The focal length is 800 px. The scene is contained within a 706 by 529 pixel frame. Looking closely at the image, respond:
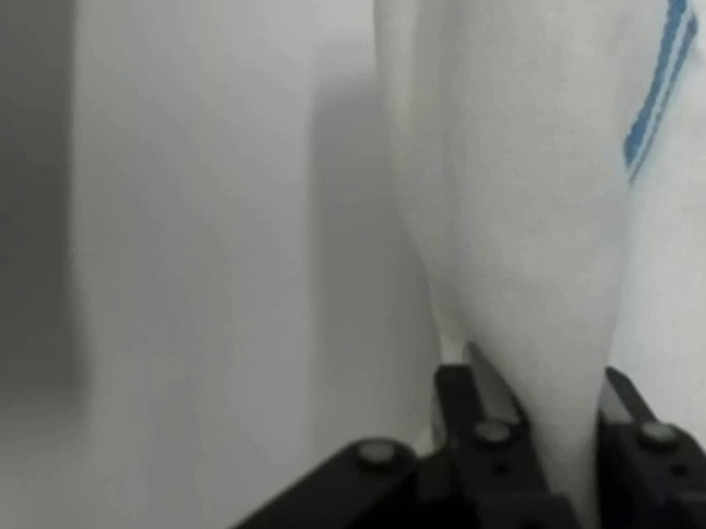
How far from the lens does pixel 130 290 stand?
8.36 inches

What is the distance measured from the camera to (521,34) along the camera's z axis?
137 millimetres

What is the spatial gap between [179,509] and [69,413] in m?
0.040

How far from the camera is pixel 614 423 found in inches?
5.42

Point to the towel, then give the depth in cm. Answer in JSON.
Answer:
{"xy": [541, 134], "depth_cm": 13.7}

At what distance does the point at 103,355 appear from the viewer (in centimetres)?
21.1

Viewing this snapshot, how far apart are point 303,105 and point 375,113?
0.021 metres

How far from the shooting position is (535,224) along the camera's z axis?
13.9 cm

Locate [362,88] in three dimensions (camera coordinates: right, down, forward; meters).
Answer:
(0.003, -0.049, 0.228)

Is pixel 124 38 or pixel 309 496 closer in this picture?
pixel 309 496

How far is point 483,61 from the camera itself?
13.9 cm

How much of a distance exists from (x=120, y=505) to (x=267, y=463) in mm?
41

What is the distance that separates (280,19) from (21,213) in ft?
0.277

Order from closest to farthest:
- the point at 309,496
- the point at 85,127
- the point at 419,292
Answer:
the point at 309,496 → the point at 85,127 → the point at 419,292

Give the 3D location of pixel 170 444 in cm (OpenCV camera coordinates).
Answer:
(-5.0, 4.9, 21.8)

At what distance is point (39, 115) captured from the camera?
0.670ft

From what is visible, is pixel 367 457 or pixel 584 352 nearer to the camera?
pixel 367 457

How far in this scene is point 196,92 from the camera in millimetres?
215
